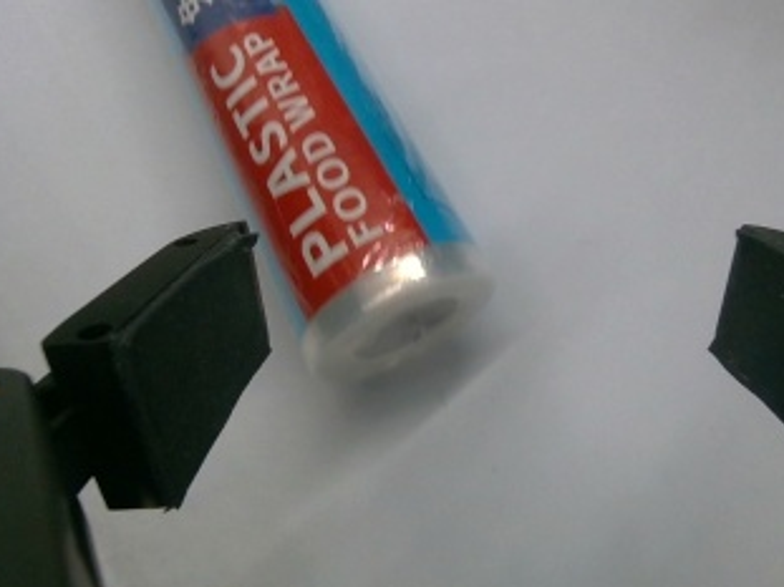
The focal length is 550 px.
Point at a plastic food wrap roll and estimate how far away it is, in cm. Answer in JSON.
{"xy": [354, 253], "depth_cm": 13.9}
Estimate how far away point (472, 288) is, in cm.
15.2
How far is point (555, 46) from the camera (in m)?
0.249
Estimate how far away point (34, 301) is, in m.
0.184
